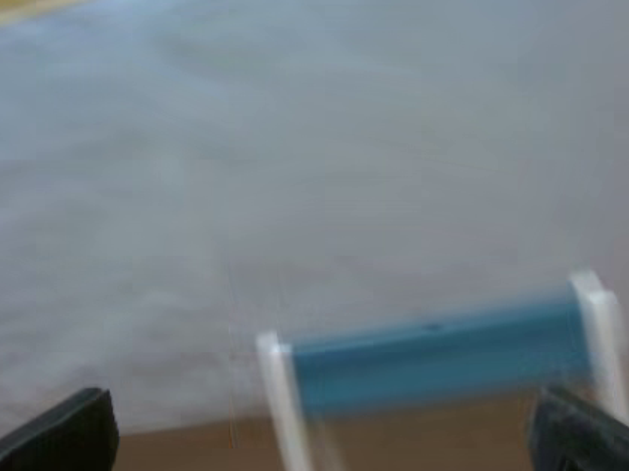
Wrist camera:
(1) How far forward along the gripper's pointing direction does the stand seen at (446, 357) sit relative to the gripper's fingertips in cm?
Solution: About 26.0 centimeters.
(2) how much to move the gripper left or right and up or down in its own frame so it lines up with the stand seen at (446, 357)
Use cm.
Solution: Shift 10.3 centimeters to the right and 22.1 centimeters down.
